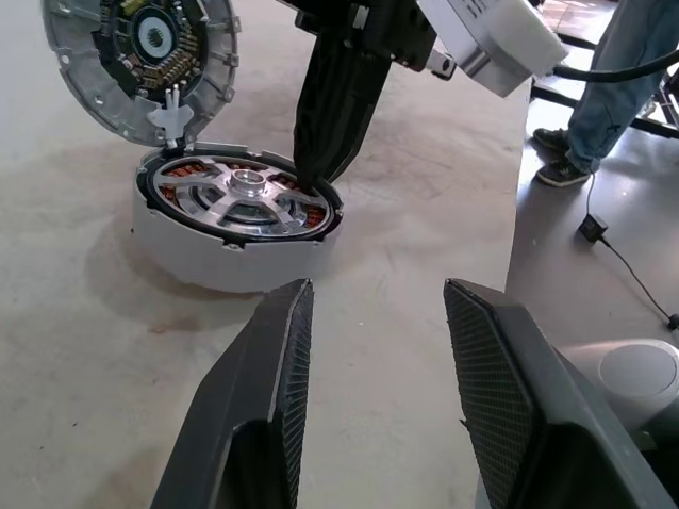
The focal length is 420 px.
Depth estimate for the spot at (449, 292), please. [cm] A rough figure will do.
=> 11 centimeters
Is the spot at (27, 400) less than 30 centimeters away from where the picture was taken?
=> Yes
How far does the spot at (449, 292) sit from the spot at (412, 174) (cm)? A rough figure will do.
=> 15 centimeters
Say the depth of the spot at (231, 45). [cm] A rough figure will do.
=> 17 centimeters
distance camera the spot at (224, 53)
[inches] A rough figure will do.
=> 7 inches
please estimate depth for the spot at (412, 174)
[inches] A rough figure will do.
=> 10 inches
